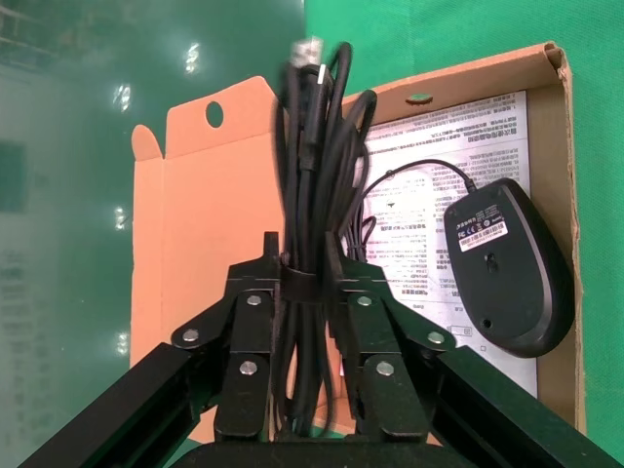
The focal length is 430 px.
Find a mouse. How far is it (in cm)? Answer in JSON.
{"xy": [509, 264], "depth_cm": 25.4}
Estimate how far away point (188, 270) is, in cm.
47.8
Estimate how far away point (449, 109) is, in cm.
29.4
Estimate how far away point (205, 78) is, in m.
0.479
